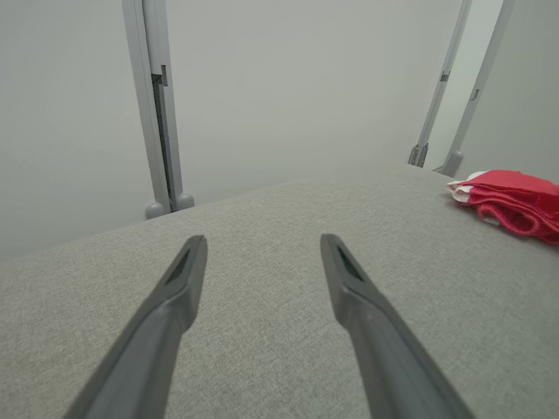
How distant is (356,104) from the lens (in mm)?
866

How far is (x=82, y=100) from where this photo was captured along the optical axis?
45.2 cm

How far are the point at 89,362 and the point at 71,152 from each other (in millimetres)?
432

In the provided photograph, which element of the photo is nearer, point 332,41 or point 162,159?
point 162,159

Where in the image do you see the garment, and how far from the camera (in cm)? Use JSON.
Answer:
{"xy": [530, 207], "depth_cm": 32.3}

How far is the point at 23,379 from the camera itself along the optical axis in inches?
5.95

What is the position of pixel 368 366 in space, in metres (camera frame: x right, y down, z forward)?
(0.021, 0.037, 0.066)

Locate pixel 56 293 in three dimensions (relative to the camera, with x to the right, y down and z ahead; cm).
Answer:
(-17.7, 6.6, 21.5)

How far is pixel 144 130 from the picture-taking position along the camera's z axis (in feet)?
1.751

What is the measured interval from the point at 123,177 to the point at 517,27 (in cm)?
116.0

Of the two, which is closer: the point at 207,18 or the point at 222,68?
the point at 207,18

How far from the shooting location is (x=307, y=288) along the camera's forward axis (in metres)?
0.230

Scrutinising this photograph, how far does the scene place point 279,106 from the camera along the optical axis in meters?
0.706

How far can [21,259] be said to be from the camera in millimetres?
256

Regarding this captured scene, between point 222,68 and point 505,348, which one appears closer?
point 505,348

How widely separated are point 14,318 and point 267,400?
0.189 m

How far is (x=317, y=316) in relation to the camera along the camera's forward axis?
0.206 meters

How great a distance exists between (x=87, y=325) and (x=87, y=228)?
42.4 centimetres
